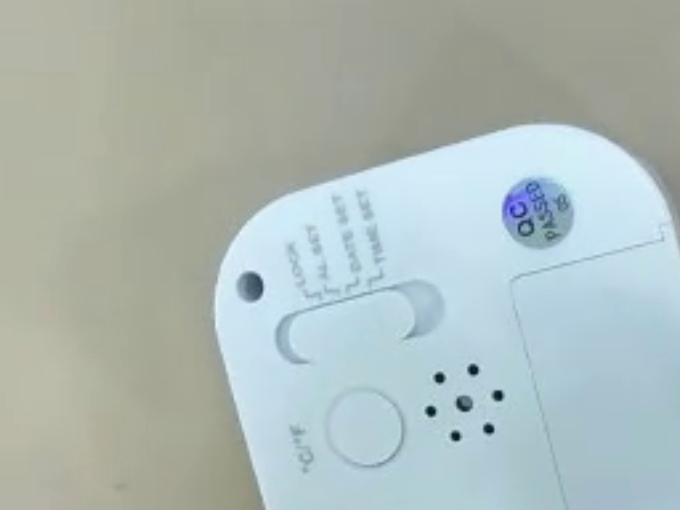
1. If you stretched a string from point [3, 463] straight to point [654, 38], how long would it be? A rough figure will do.
17 centimetres
2. In this image, which is closer: point [569, 428] or point [131, 179]?
Point [569, 428]
3. camera distance: point [3, 463] less than point [654, 38]?
No
4. Say whether point [293, 460] is located less than 26 centimetres from the camera that shot this.
Yes
5. Would point [3, 503] be more than 10 centimetres from the camera in this shot?
Yes
6. Work out how far point [328, 399] is from the camera's viewpoint. A rough figure will do.
14 centimetres
7. How distant is point [569, 428] from point [3, 503]? A rough figure will do.
15 centimetres
